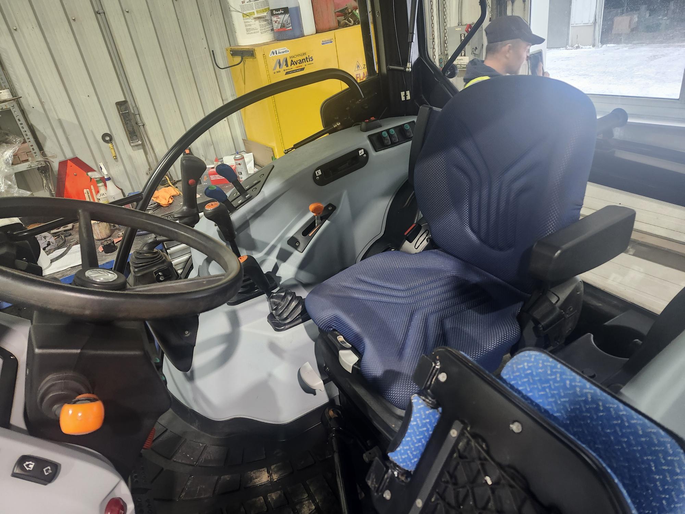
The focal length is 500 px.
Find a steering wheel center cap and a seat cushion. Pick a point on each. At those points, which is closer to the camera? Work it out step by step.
Steering wheel center cap: pixel (100, 279), depth ≈ 75.3 cm
Seat cushion: pixel (415, 314), depth ≈ 109.4 cm
Compare the depths: 75.3 < 109.4
Answer: steering wheel center cap
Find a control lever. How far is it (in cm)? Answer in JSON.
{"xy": [189, 189], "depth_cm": 130.8}
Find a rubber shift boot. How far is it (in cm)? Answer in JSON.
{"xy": [286, 309], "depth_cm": 127.0}
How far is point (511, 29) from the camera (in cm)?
126.7
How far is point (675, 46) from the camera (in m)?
1.002
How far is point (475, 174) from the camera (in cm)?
114.8
